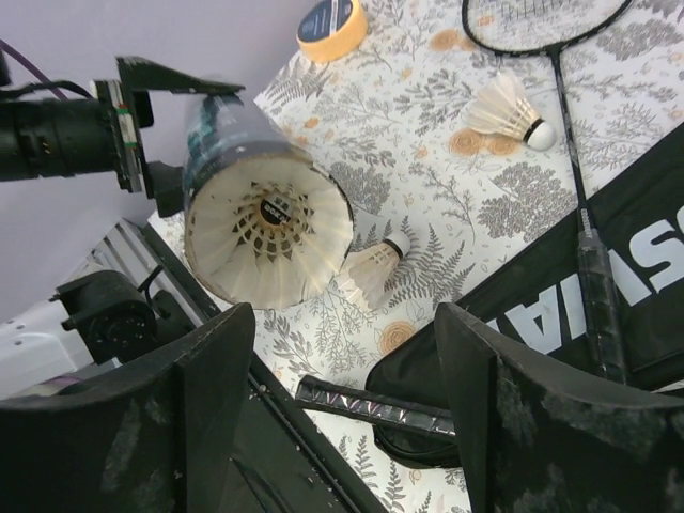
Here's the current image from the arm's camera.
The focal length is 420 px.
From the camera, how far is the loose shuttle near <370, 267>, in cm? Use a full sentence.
In camera coordinates, the loose shuttle near <370, 267> has a depth of 40.3 cm.
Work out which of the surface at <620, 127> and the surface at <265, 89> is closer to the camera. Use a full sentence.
Between the surface at <620, 127> and the surface at <265, 89>, the one closer to the camera is the surface at <620, 127>.
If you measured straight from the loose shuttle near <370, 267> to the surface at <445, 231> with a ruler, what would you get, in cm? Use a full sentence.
distance from the loose shuttle near <370, 267> to the surface at <445, 231> is roughly 9.3 cm
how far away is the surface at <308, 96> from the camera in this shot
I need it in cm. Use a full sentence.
Measured from the camera, the surface at <308, 96> is 62.8 cm away.
